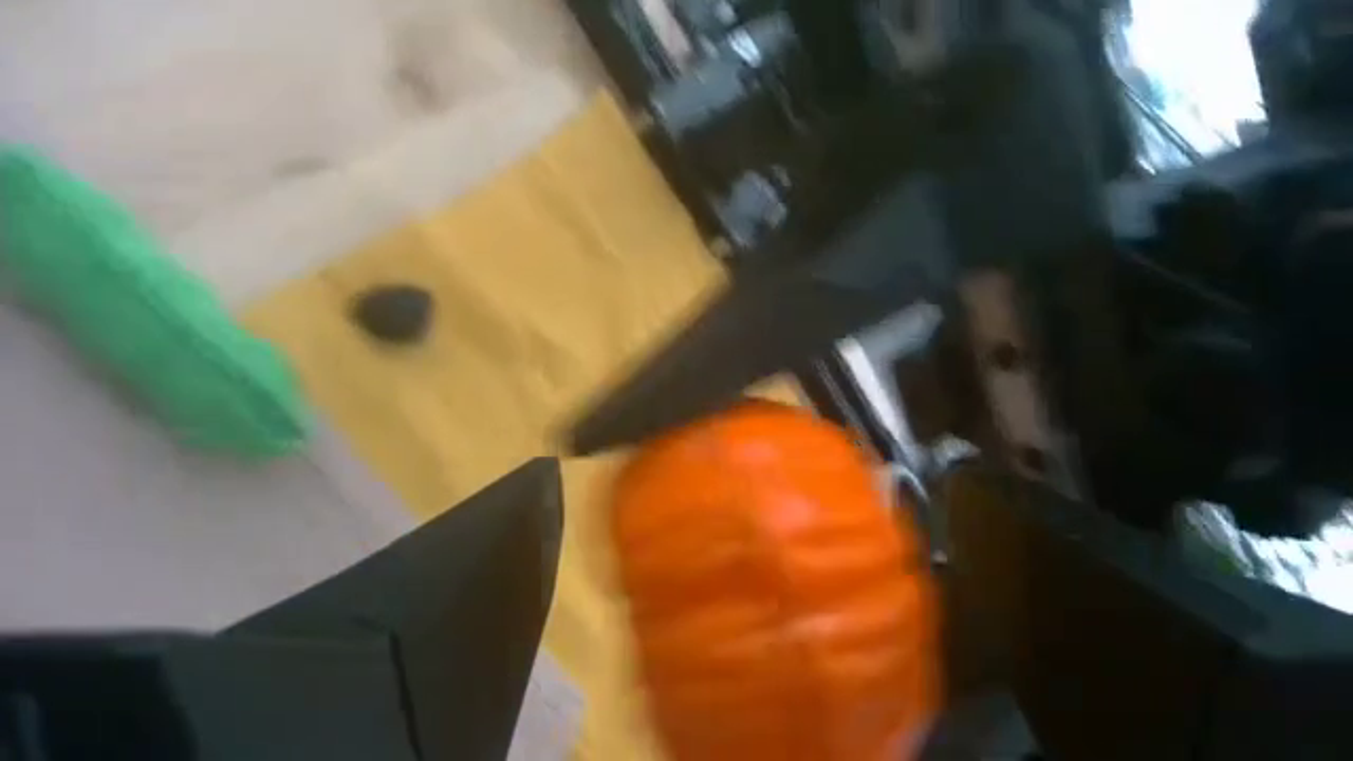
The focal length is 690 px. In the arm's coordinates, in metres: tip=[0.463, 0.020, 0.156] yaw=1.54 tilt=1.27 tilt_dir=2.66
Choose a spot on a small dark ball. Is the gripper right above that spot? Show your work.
Small dark ball: at (392, 307)
Going straight down, the gripper lands at: (215, 661)
Error right in the image ≈ 0.003 m
Error up in the image ≈ 0.123 m
Image right, in the arm's axes = (cos(yaw), sin(yaw)) = (cos(1.54), sin(1.54)) = (0.031, 1.000)
Image up, in the arm's axes = (-sin(yaw), cos(yaw)) = (-1.000, 0.031)
Move = error right × image right + error up × image up = 0.003 × (0.031, 1.000) + 0.123 × (-1.000, 0.031) = (-0.123, 0.007) m
Goal = tip + move = (0.463, 0.020) + (-0.123, 0.007) = (0.340, 0.027) m
Distance to move = √((-0.123)² + 0.007²) = 0.123 m
Lined up (within 0.02 m)? 0.123 ≥ 0.02, so no
